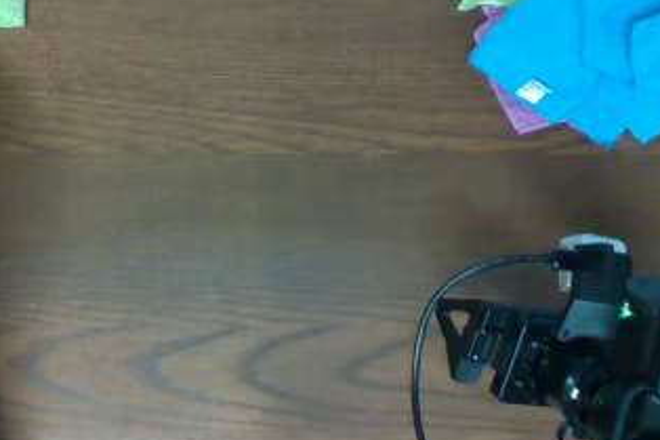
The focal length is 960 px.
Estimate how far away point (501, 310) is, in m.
0.69
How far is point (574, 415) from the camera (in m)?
0.66
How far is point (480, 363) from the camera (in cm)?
70.4
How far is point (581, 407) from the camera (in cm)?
65.4
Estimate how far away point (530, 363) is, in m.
0.69
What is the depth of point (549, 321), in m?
0.69
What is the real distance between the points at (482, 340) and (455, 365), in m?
0.03
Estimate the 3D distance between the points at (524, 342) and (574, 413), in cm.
5.9
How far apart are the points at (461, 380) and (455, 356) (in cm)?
1.9
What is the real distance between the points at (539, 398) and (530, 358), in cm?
3.8
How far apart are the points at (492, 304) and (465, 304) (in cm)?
4.0
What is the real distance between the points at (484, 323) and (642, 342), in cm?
12.0
